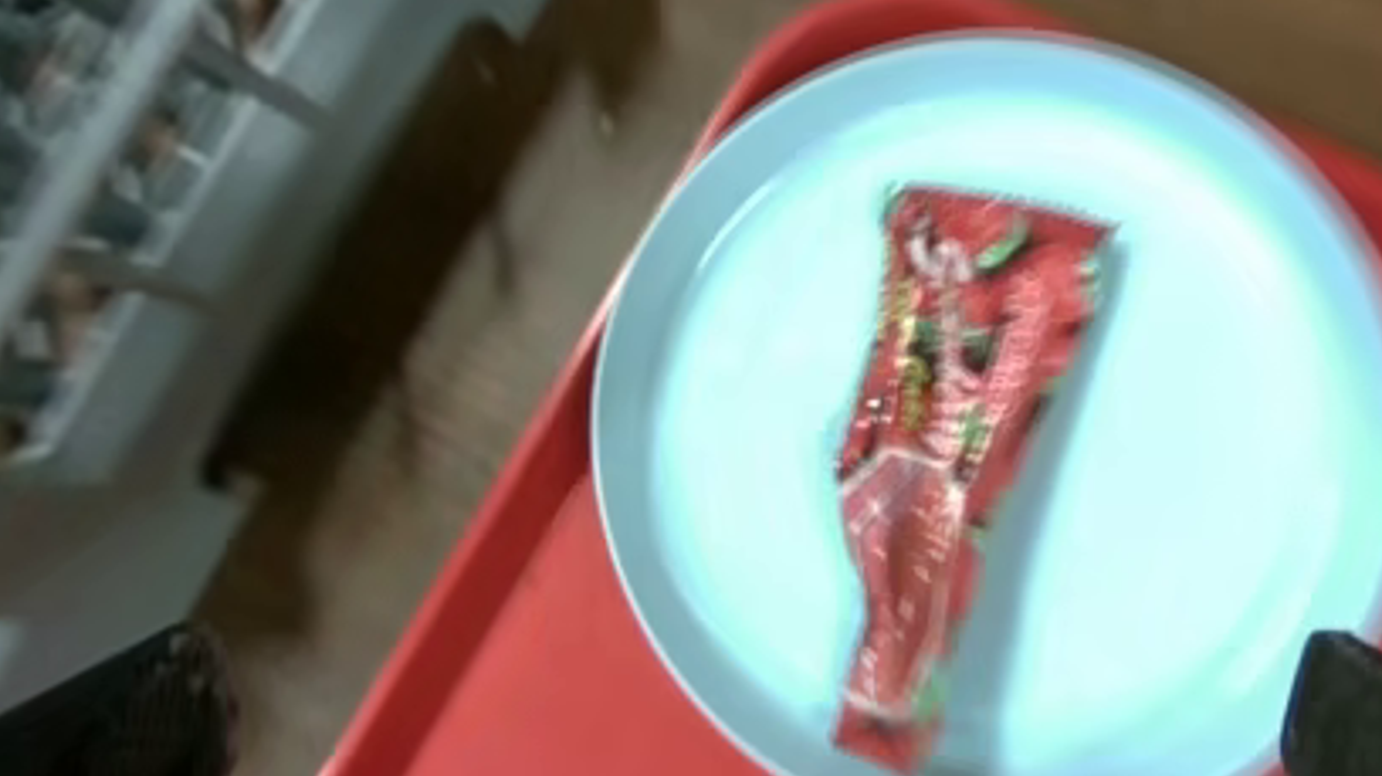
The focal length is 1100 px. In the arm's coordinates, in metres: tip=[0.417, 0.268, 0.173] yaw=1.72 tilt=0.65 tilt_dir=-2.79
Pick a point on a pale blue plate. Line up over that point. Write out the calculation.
Pale blue plate: at (1217, 503)
Where the gripper would land: (873, 574)
Offset right in the picture ≈ 0.079 m
Offset up in the picture ≈ 0.017 m
Picture right, in the arm's axes = (cos(yaw), sin(yaw)) = (cos(1.72), sin(1.72)) = (-0.149, 0.989)
Picture up, in the arm's axes = (-sin(yaw), cos(yaw)) = (-0.989, -0.149)
Move = offset right * picture right + offset up * picture up = 0.079 * (-0.149, 0.989) + 0.017 * (-0.989, -0.149) = (-0.029, 0.076) m
New position = tip + move = (0.417, 0.268) + (-0.029, 0.076) = (0.388, 0.344) m
Length of the move = sqrt((-0.029)^2 + 0.076^2) = 0.081 m
Lined up to begin with (within 0.02 m)? 0.081 >= 0.02, so no
